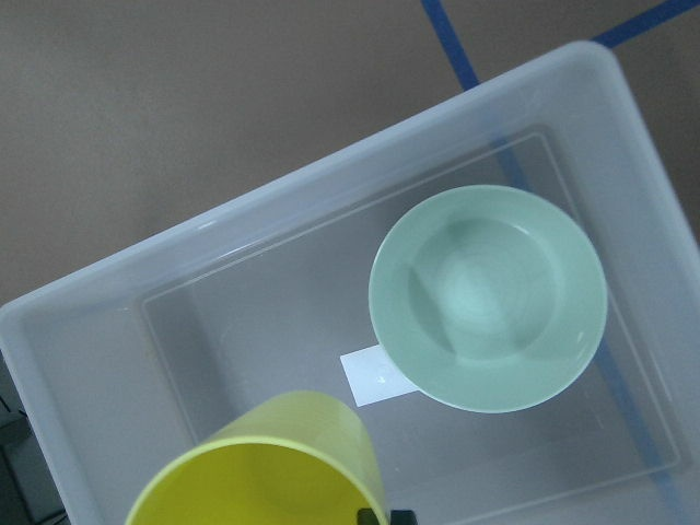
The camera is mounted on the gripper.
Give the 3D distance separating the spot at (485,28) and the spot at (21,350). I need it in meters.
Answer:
0.318 meters.
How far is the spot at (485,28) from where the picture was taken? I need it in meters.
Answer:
0.300 meters.
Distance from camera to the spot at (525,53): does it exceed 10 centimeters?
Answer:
Yes.
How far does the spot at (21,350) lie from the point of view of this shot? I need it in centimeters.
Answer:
27.3 centimeters.
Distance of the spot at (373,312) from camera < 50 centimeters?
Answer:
Yes.
